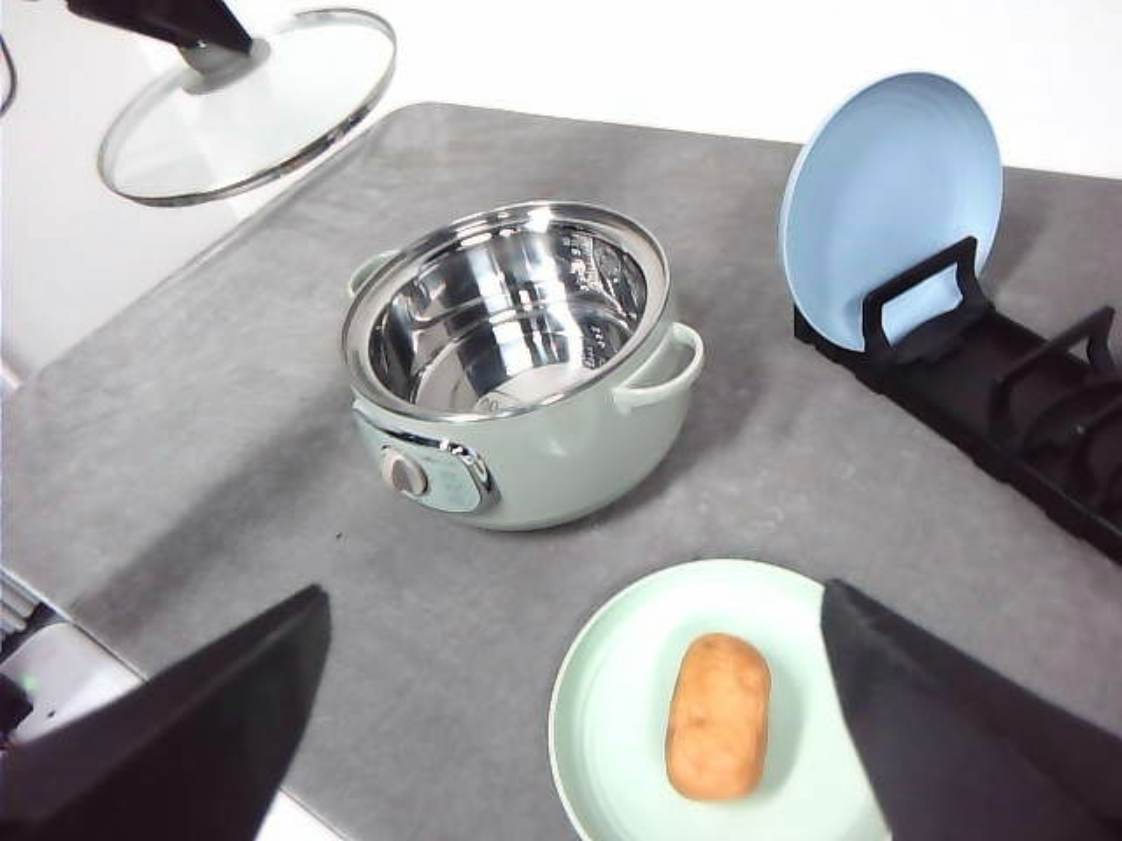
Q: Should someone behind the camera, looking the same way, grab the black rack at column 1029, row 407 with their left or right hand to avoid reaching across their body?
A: right
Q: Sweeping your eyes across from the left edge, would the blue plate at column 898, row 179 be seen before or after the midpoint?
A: after
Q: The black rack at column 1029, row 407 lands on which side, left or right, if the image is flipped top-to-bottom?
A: right
